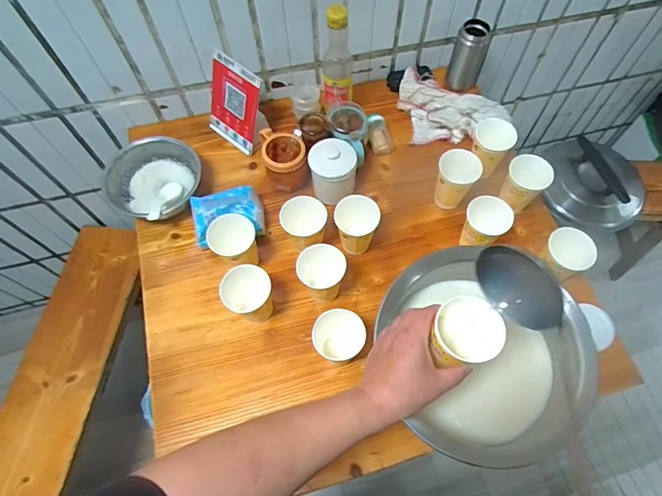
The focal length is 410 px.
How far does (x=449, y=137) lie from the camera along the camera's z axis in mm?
879

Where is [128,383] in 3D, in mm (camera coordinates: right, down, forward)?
(-595, 405, 1238)

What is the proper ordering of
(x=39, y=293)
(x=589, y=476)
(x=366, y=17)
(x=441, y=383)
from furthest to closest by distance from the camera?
(x=39, y=293) > (x=589, y=476) > (x=366, y=17) > (x=441, y=383)

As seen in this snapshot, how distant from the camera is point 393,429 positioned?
25.45 inches

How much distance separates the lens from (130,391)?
1251 mm

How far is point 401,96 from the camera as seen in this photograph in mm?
931

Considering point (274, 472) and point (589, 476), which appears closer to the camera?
point (274, 472)

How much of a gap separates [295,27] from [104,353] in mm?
875

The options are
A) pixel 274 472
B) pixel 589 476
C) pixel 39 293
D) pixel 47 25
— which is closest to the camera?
pixel 274 472

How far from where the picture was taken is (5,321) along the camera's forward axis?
1.432 metres

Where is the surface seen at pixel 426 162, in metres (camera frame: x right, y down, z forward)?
(0.208, -0.182, 0.879)

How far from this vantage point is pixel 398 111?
0.922 metres

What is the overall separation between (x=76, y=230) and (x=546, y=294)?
1.231m

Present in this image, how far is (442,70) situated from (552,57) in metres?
0.318

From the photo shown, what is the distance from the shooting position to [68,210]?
3.702 feet

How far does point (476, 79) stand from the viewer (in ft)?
3.345

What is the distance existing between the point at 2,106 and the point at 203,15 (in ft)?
1.491

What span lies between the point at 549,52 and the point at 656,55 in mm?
352

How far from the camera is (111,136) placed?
96.8cm

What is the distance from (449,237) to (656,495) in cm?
110.6

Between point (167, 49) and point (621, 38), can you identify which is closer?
point (167, 49)

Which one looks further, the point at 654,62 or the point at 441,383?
the point at 654,62

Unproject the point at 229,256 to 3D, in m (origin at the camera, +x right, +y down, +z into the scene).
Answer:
(-0.164, 0.015, 0.683)
